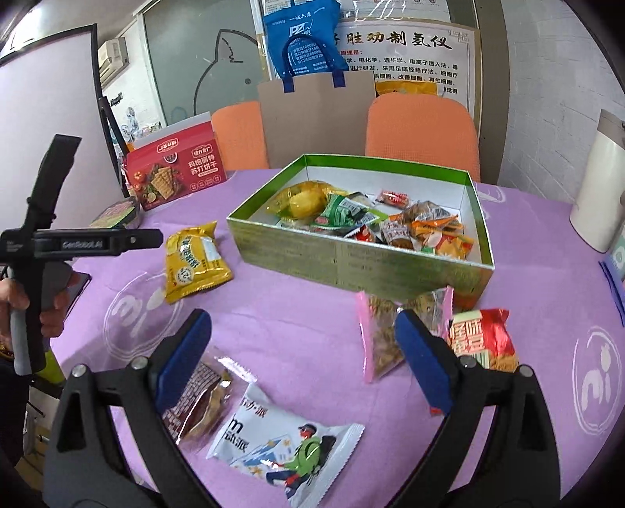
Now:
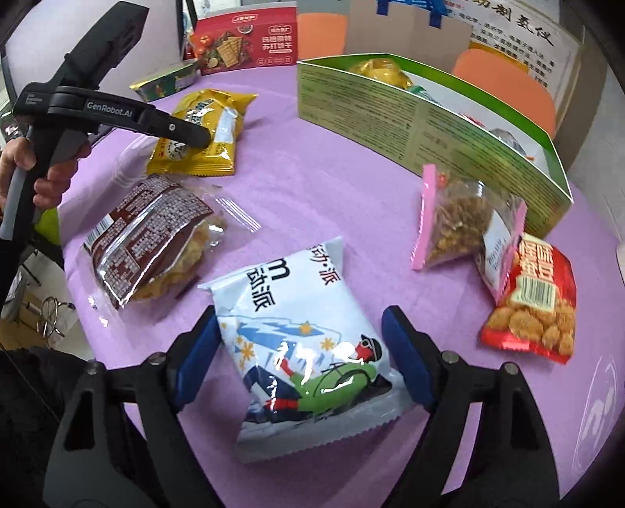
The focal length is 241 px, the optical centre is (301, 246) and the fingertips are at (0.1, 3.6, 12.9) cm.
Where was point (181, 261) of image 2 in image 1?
[208, 414]
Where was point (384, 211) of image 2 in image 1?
[335, 341]
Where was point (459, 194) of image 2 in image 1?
[385, 324]
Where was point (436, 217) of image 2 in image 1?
[374, 343]
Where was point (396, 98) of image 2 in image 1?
[317, 242]
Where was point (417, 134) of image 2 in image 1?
[343, 265]
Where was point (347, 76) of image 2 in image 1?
[271, 229]
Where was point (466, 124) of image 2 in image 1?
[382, 250]
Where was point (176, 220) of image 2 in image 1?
[197, 388]
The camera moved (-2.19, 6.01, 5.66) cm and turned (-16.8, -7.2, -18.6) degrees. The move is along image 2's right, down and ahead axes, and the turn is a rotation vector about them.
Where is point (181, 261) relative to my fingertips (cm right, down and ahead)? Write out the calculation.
Match in image 1: (208, 414)
Lens distortion: too large to triangulate
Depth ≈ 12.0 cm
Right of the camera ≈ -6.6 cm
Down from the camera ≈ 0.9 cm
Offset = (right, down, depth) − fingertips = (-6.6, 0.9, 12.0) − (0.1, 3.6, 12.9) = (-6.7, -2.7, -0.9) cm
Between the fingers? no
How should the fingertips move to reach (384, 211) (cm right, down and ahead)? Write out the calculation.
Match in image 1: (335, 341)
Lens distortion: too large to triangulate
Depth ≈ 16.2 cm
Right of the camera ≈ 5.9 cm
Down from the camera ≈ -2.4 cm
Offset = (right, down, depth) − fingertips = (5.9, -2.4, 16.2) − (0.1, 3.6, 12.9) = (5.8, -6.0, 3.3) cm
Between the fingers? no
